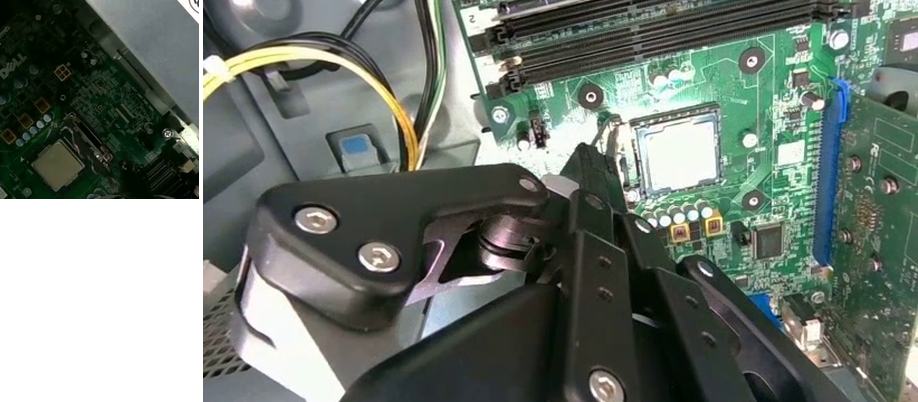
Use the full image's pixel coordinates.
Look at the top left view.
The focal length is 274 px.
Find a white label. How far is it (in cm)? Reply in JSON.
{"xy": [192, 3], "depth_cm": 7.6}
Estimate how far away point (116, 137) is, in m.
0.221
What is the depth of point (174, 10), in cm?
7.6
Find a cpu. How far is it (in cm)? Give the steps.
Pixel: (57, 164)
Edges: (43, 150), (72, 181)
Apparent size = √((72 - 43)² + (181 - 150)²) = 42 px
Real size ≈ 3.5 cm
Distance = focal length × real size / apparent size = 274 × 3.5 / 42 = 22.8 cm
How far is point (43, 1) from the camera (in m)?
0.218
